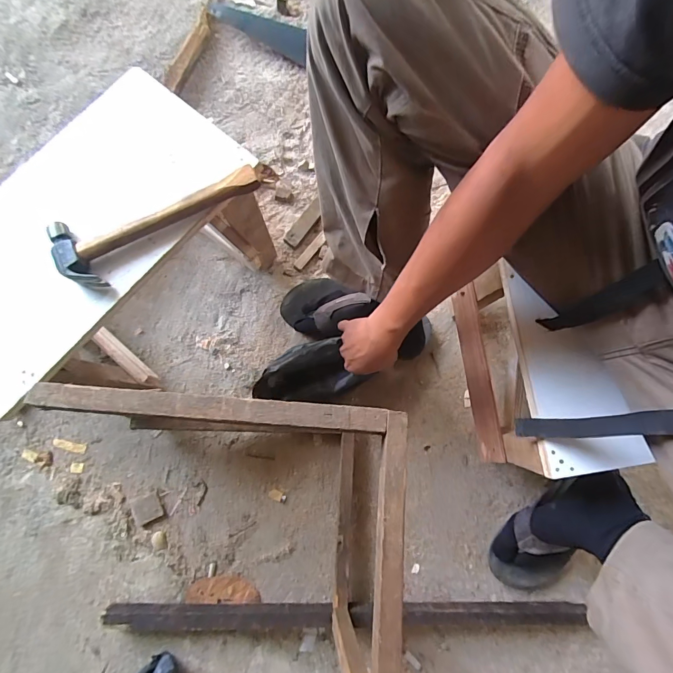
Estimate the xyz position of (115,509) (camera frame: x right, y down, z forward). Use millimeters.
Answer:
(-381, 297, 647)

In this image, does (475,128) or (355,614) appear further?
(355,614)

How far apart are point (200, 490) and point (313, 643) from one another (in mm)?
313

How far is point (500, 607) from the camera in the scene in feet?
2.00

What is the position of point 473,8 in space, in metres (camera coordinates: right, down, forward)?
(0.110, -0.265, 0.304)

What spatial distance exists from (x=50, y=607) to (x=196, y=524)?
0.24 m

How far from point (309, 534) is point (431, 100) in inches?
25.60

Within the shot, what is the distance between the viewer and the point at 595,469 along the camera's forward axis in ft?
1.52

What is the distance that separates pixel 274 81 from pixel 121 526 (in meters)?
0.90

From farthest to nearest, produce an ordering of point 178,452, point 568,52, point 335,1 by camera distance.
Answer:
point 178,452 → point 335,1 → point 568,52

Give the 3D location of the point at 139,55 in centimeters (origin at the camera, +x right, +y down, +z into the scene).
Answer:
(-41.6, -59.2, 79.2)

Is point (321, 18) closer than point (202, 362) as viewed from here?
Yes

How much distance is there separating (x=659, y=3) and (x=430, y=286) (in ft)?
0.82

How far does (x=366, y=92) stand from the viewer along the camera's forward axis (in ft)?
1.13

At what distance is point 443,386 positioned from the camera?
68.6 cm

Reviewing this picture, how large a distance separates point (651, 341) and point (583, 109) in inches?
9.39

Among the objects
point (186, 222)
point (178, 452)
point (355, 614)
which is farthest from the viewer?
point (178, 452)

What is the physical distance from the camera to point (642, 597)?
416 millimetres

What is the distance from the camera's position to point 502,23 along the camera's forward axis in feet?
1.01

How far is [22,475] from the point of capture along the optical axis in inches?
25.35

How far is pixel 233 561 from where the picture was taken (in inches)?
25.05

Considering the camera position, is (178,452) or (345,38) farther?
(178,452)

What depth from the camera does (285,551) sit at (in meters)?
0.64
